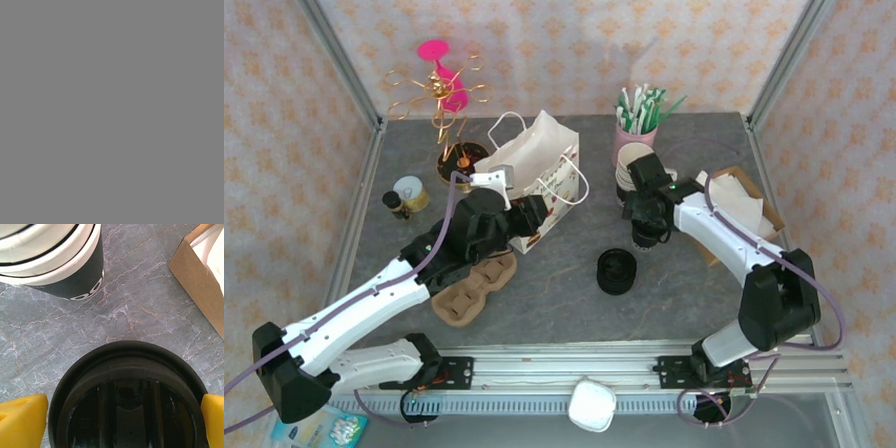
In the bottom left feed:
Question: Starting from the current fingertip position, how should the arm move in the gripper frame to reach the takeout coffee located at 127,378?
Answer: right 1 mm / up 19 mm / back 4 mm

